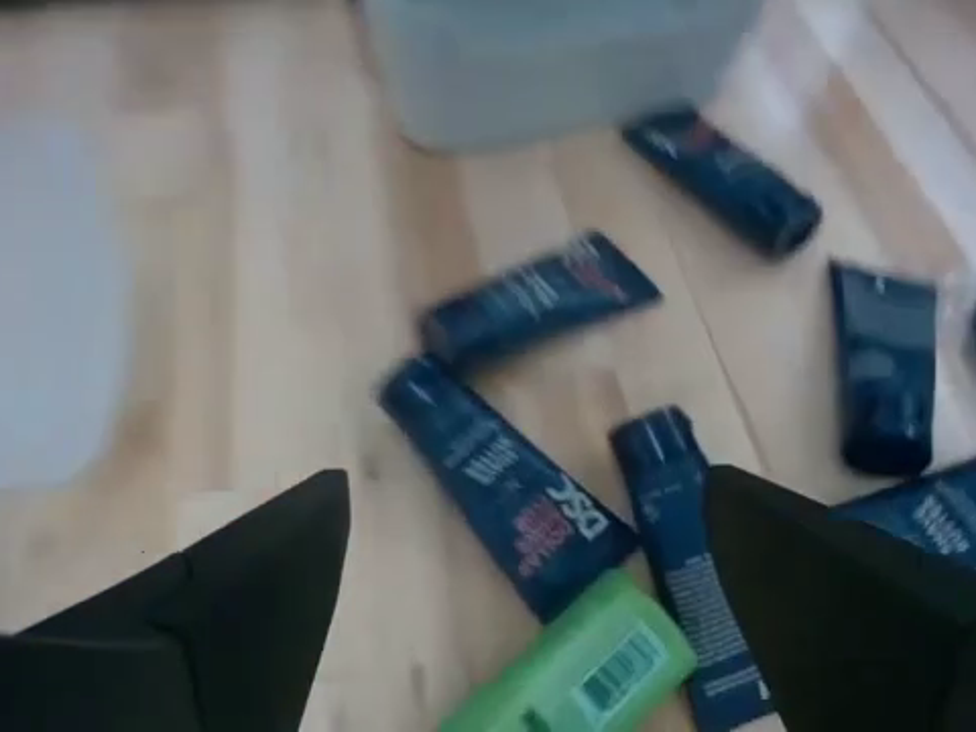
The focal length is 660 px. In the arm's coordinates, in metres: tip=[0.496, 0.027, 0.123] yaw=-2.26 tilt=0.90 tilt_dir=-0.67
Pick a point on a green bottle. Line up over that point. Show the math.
Green bottle: at (606, 661)
Spot straight below the gripper: (517, 632)
Error right in the picture: about 0.025 m
Error up in the picture: about -0.013 m
Picture right, in the arm's axes = (cos(yaw), sin(yaw)) = (cos(-2.26), sin(-2.26)) = (-0.636, -0.772)
Picture up, in the arm's axes = (-sin(yaw), cos(yaw)) = (0.772, -0.636)
Move = error right * picture right + error up * picture up = 0.025 * (-0.636, -0.772) + (-0.013) * (0.772, -0.636) = (-0.026, -0.011) m
New position = tip + move = (0.496, 0.027) + (-0.026, -0.011) = (0.470, 0.016) m
Distance to move = sqrt((-0.026)^2 + (-0.011)^2) = 0.028 m
Lined up to begin with (within 0.02 m)? 0.028 >= 0.02, so no
